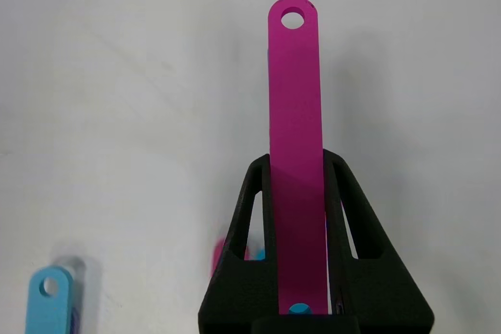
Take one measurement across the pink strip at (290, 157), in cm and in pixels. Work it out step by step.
Actual span ≈ 2.1 cm
Opposite edges: (270, 158), (323, 156)
Apparent span = sqrt((323 - 270)^2 + (158 - 156)^2) = 53 px
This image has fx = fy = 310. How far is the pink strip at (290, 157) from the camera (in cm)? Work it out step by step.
Depth = focal length * actual span / apparent span = 310 * 2.1 / 53 = 12.3 cm
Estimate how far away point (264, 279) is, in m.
0.081
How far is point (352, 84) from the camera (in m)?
0.179
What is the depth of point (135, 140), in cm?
17.6
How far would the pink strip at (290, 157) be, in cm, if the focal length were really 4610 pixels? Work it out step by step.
Depth = focal length * actual span / apparent span = 4610 * 2.1 / 53 = 182.7 cm
